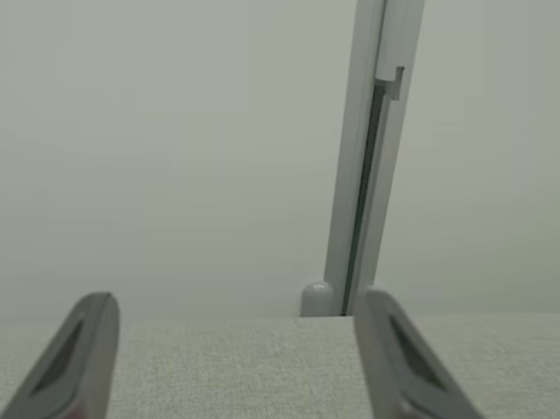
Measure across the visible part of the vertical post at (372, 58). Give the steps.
Physical span ≈ 7.0 cm
Opposite edges: (349, 55), (414, 65)
Span in the image = √((414 - 349)² + (65 - 55)²) = 66 px
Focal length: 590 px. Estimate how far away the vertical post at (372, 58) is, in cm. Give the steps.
Depth = focal length · physical span / span in the image = 590 · 7.0 / 66 = 62.6 cm
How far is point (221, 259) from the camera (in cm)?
72.8
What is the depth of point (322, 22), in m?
0.622
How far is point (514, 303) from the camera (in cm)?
77.9
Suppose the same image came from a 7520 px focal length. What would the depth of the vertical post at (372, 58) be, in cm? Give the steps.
Depth = focal length · physical span / span in the image = 7520 · 7.0 / 66 = 797.6 cm
